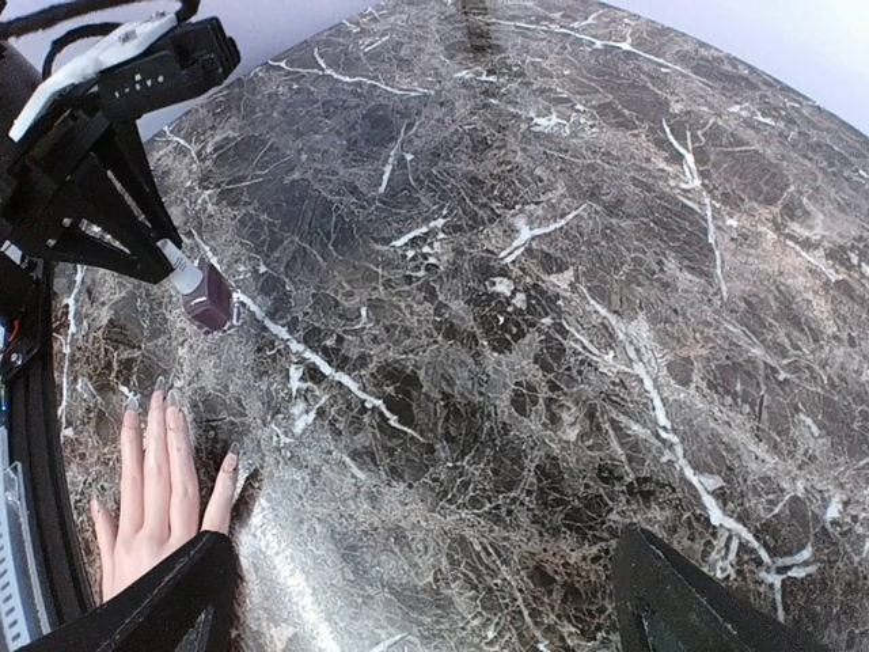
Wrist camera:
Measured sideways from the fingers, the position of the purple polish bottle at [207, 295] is 118 millimeters to the left.
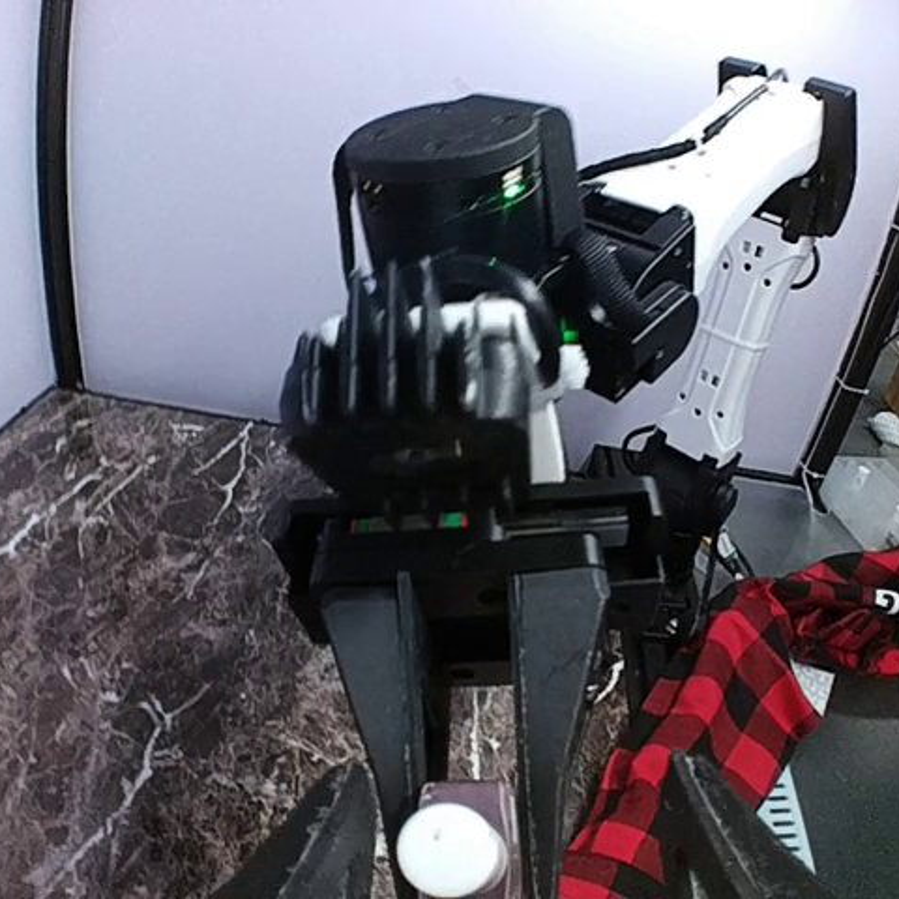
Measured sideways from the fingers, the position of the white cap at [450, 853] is 10 millimeters to the left.
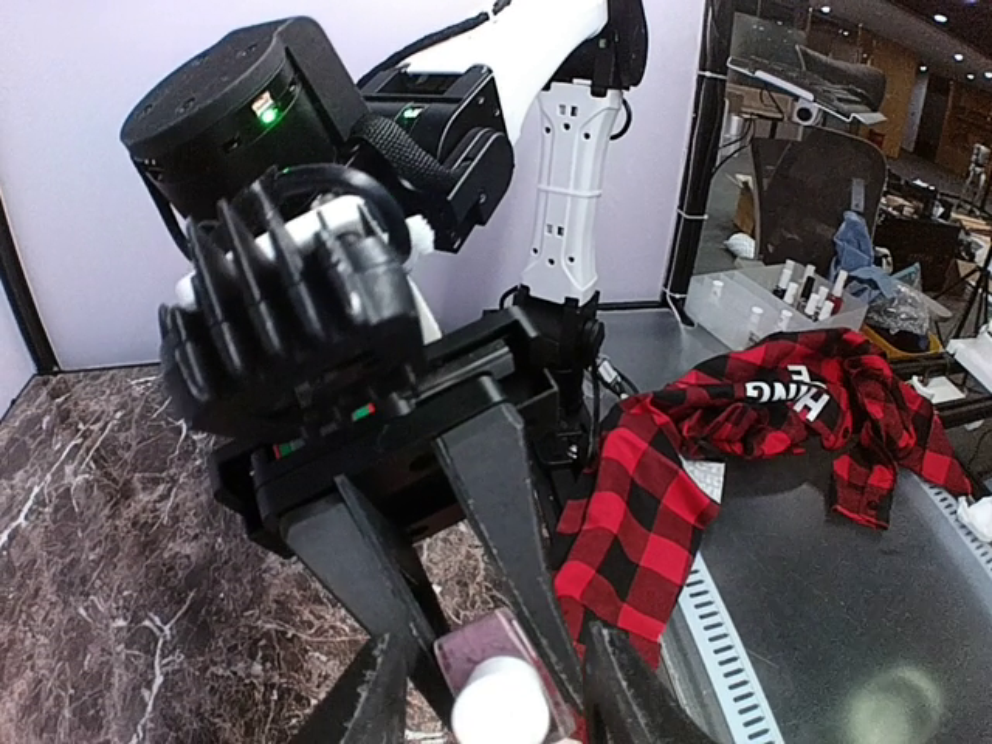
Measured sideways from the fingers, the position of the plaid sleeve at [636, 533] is 123 millimeters to the right.
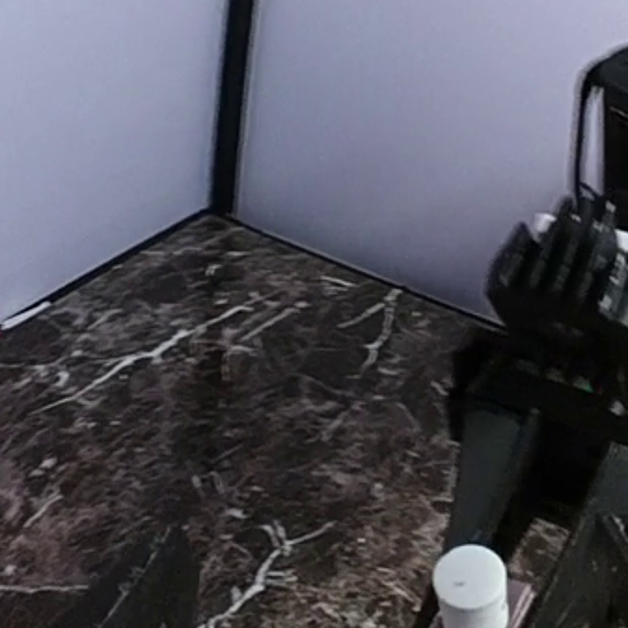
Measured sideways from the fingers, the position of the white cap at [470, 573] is 17 millimeters to the right.
